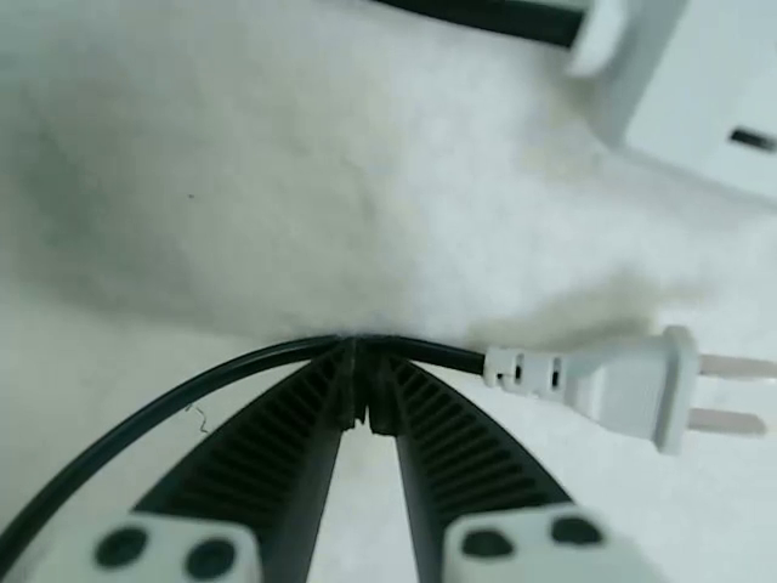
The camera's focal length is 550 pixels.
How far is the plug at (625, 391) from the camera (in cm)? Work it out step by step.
Real span ≈ 2.4 cm
Endpoints: (611, 430), (647, 337)
Apparent span = √((647 − 611)² + (430 − 337)²) = 100 px
Depth = focal length × real span ÷ apparent span = 550 × 2.4 ÷ 100 = 13.2 cm
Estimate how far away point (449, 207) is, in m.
0.129
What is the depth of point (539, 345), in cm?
14.8
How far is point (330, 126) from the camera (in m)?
0.119
